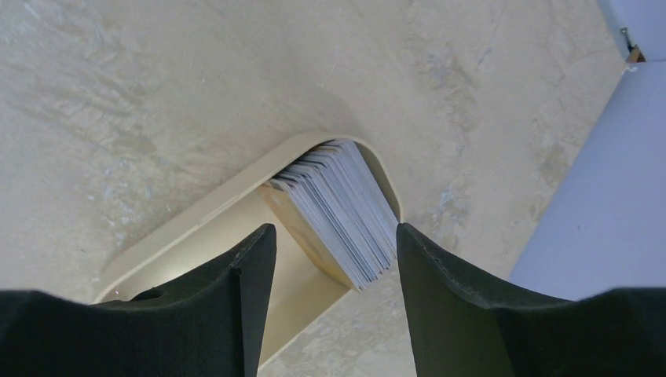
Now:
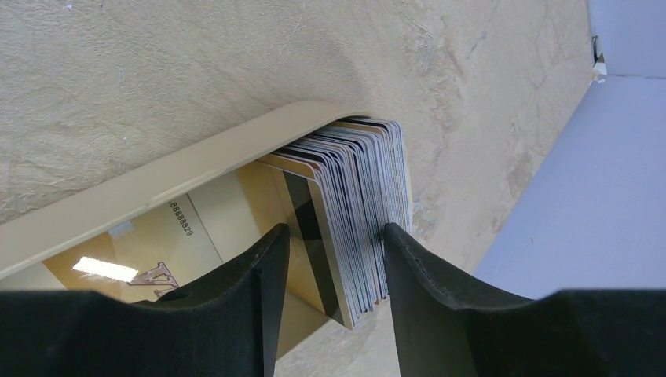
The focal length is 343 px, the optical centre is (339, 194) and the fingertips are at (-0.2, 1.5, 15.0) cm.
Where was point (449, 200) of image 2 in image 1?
[479, 190]
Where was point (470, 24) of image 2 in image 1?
[474, 44]
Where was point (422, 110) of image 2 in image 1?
[440, 116]
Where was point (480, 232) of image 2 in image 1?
[518, 219]
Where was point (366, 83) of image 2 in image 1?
[388, 101]
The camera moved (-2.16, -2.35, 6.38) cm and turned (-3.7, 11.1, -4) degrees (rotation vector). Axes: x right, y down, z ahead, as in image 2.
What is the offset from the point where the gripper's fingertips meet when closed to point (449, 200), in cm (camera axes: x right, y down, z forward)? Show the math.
Match in image 1: (479, 190)
Lens distortion: small
Without the rotation = (479, 190) rotated by (3.7, -11.1, 4) degrees = (407, 176)
Disparity in x = 407 − 449 = -42 px
Pixels from centre = 407 − 339 = 68 px
Depth = (focal length × move right − pixels from centre × move ahead) / disparity = (343 × (-2.16) − 68 × 6.38) / (-42) = (-740.88 − 433.84) / (-42) = -1174.72 / (-42) = 28.0 cm
Right of the camera = (x − centre x) × depth / focal length = (449 − 339) × 28.0 / 343 = 9.0 cm
Down from the camera = (y − centre y) × depth / focal length = (200 − 194) × 28.0 / 343 = 0.5 cm
Offset = (right, down, depth) − fingertips = (9.0, 0.5, 28.0) − (-0.2, 1.5, 15.0) = (9.2, -1.0, 13.0) cm
Would the fingertips close on that exact spot? no
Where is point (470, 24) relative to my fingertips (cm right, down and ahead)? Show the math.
Match in image 1: (474, 44)
Lens distortion: small
Without the rotation = (474, 44) rotated by (3.7, -11.1, 4) degrees = (415, 34)
Disparity in x = 415 − 470 = -55 px
Pixels from centre = 415 − 339 = 76 px
Depth = (focal length × move right − pixels from centre × move ahead) / disparity = (343 × (-2.16) − 76 × 6.38) / (-55) = (-740.88 − 484.88) / (-55) = -1225.76 / (-55) = 22.3 cm
Right of the camera ≈ 8.7 cm
Down from the camera ≈ -11.2 cm
Offset = (right, down, depth) − fingertips = (8.7, -11.2, 22.3) − (-0.2, 1.5, 15.0) = (8.9, -12.7, 7.3) cm
Would the fingertips close on that exact spot? no
